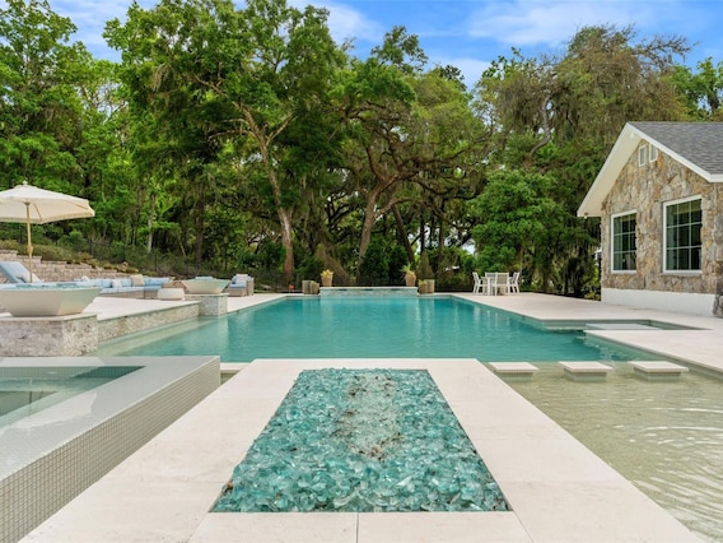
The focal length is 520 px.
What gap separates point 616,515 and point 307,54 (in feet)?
65.2

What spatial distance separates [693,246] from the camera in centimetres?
1103

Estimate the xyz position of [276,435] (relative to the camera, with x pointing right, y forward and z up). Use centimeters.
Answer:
(-51, 315, -98)

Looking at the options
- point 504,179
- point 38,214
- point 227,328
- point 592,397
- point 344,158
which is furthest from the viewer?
point 344,158

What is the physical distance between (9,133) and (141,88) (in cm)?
815

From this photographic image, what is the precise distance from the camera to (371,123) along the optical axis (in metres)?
21.5

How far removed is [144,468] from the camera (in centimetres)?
260

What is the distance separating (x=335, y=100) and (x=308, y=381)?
17864 millimetres

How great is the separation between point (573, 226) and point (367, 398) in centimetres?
1569

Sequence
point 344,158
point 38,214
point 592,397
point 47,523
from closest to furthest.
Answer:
1. point 47,523
2. point 592,397
3. point 38,214
4. point 344,158

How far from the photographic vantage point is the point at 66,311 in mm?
6292

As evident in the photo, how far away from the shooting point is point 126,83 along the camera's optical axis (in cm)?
1972

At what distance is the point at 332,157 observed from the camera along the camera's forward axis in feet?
70.9

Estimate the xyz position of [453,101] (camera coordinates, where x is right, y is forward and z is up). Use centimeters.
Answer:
(403, 2278, 742)

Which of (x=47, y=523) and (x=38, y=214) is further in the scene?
(x=38, y=214)

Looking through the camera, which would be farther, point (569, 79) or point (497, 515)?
point (569, 79)

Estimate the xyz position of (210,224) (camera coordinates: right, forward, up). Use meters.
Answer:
(-8.35, 29.15, 2.57)

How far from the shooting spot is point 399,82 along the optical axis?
1903 cm

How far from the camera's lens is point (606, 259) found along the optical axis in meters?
14.8

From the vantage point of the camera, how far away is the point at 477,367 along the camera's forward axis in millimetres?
5297

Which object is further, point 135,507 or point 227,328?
point 227,328

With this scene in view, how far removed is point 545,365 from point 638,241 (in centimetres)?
871

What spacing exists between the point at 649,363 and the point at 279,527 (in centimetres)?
484
